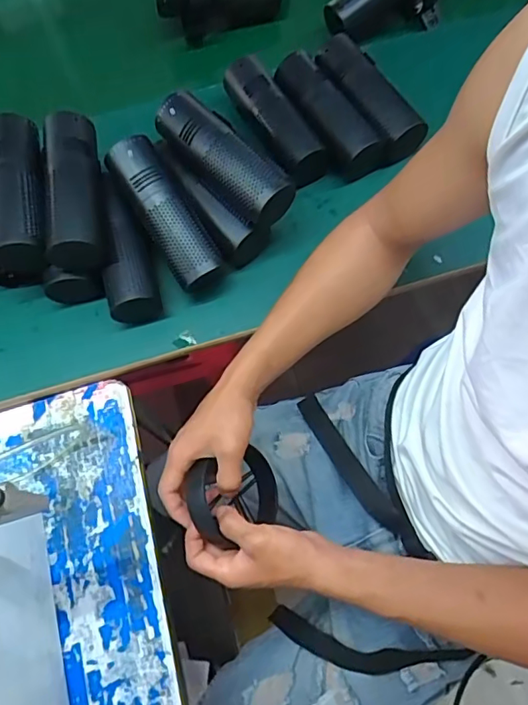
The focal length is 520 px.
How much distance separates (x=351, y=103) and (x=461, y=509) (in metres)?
0.45

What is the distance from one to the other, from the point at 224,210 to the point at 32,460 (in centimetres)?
32.6

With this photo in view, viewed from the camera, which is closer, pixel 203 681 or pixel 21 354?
pixel 21 354

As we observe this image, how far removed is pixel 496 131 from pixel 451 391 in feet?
0.73

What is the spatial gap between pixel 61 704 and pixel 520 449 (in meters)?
0.43

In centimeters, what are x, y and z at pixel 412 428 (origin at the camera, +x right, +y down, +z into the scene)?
(14.3, 7.3, 50.2)

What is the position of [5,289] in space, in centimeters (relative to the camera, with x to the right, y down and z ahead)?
(-29.0, -7.1, 58.7)

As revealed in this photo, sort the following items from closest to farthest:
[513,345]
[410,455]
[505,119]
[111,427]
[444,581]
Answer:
[505,119] → [513,345] → [444,581] → [410,455] → [111,427]

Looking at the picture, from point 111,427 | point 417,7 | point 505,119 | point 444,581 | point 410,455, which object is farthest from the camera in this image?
point 417,7

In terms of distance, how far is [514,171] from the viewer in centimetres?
31.9

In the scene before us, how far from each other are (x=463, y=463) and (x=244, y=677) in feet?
1.22

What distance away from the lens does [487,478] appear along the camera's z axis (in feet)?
1.43

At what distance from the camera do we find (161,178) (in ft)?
1.74

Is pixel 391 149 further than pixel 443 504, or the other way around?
pixel 391 149

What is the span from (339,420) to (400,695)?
0.28 meters

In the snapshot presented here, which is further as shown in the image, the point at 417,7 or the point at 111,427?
the point at 417,7

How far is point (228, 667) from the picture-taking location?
2.086ft

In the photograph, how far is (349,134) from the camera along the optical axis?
582mm

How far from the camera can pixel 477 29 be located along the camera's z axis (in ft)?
2.33

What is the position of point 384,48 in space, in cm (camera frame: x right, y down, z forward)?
(16.2, -40.8, 70.2)

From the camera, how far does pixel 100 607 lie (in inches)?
19.28

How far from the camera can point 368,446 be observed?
579 mm

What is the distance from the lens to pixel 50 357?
558 millimetres
